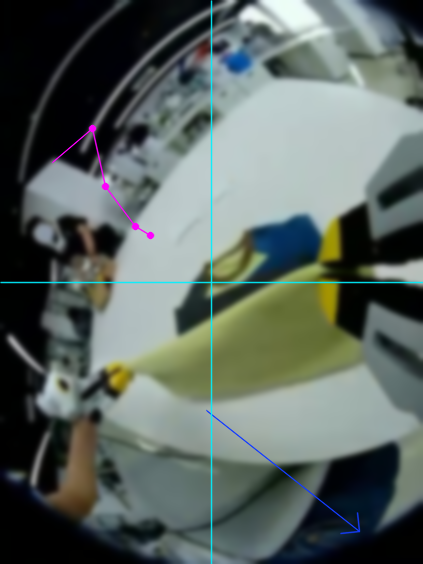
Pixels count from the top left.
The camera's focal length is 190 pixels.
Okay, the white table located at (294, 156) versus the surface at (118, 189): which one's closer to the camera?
the white table located at (294, 156)

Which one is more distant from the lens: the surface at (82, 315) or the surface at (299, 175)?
the surface at (82, 315)

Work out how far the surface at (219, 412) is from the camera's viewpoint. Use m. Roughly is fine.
about 0.3 m

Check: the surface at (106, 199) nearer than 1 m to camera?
no

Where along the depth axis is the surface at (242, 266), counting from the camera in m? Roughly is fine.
about 0.3 m

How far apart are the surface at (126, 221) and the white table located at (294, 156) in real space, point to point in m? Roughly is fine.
about 2.8 m

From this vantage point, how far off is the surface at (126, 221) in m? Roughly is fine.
about 2.6 m

